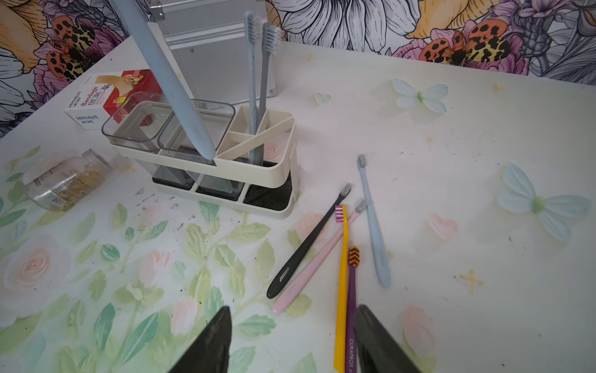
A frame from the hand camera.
Align with the pale blue plastic toothbrush at (379, 255): left or right?
1. left 2. right
2.

Quick check: fingertips to the pale blue plastic toothbrush at (379, 255), along the approach axis, how far?
1. 260 mm 2. 469 mm 3. 80 mm 4. 144 mm
4.

